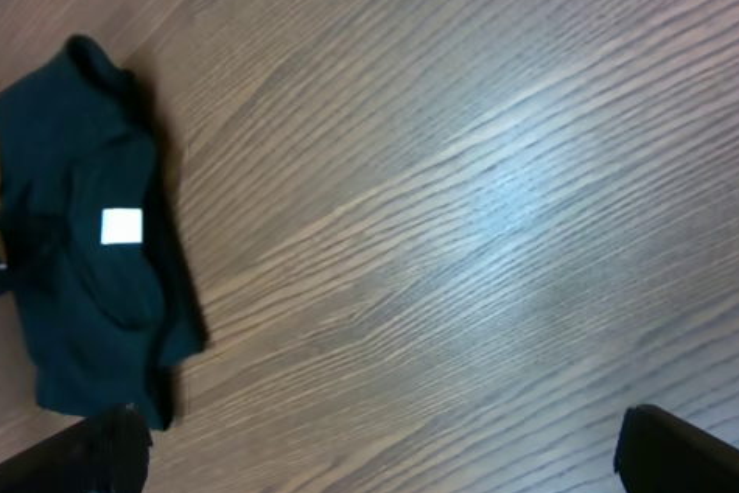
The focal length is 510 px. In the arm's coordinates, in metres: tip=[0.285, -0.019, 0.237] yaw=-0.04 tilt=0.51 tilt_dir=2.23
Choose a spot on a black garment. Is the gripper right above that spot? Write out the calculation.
Black garment: at (109, 311)
Going straight down, the gripper lands at: (513, 282)
Gap right in the image ≈ -0.332 m
Gap up in the image ≈ -0.040 m
Image right, in the arm's axes = (cos(yaw), sin(yaw)) = (cos(-0.04), sin(-0.04)) = (0.999, -0.040)
Image up, in the arm's axes = (-sin(yaw), cos(yaw)) = (0.040, 0.999)
Move = gap right × image right + gap up × image up = -0.332 × (0.999, -0.040) + (-0.040) × (0.040, 0.999) = (-0.333, -0.027) m
Target = tip + move = (0.285, -0.019) + (-0.333, -0.027) = (-0.048, -0.046) m
Length of the move = √((-0.333)² + (-0.027)²) = 0.334 m
Lined up (within 0.02 m)? 0.334 ≥ 0.02, so no
